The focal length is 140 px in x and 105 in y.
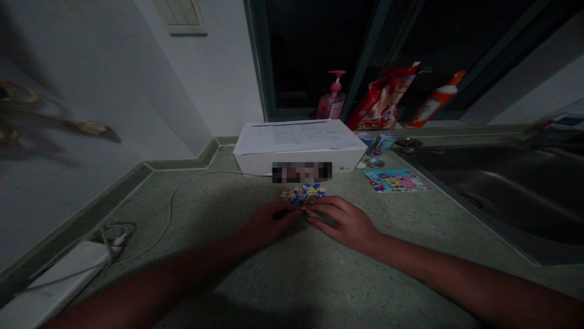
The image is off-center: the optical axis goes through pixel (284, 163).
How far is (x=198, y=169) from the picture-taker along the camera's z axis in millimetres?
478

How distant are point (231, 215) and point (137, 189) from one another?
1.107 ft

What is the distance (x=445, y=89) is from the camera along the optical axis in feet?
1.571

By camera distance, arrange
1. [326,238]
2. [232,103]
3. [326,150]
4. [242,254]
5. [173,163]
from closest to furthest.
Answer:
1. [242,254]
2. [326,238]
3. [326,150]
4. [173,163]
5. [232,103]

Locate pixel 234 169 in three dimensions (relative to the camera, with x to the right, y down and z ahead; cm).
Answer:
(-16.9, 2.7, 47.8)

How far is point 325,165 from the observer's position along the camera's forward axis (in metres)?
0.398

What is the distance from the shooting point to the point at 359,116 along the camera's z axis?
1.809ft

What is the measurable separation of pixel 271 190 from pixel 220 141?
1.218ft

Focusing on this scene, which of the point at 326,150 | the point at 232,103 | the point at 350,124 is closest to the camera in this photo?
the point at 326,150

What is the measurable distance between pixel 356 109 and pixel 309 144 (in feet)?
1.183

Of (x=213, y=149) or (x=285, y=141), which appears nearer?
(x=285, y=141)

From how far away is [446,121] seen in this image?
0.644 metres

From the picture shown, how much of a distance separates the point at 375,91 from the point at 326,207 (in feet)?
1.828

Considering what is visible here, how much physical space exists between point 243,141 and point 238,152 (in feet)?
0.205

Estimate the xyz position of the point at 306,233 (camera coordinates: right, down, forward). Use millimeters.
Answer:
(49, 198, 305)

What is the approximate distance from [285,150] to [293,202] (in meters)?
0.177

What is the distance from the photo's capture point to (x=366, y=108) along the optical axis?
1.706 ft

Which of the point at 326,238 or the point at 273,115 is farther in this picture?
the point at 273,115

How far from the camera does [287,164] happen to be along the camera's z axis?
1.306 feet

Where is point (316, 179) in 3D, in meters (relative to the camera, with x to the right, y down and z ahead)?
(0.092, 0.058, 0.401)

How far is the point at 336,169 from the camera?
43.0cm

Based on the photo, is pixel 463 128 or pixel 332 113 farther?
pixel 463 128

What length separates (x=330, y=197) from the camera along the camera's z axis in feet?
0.885
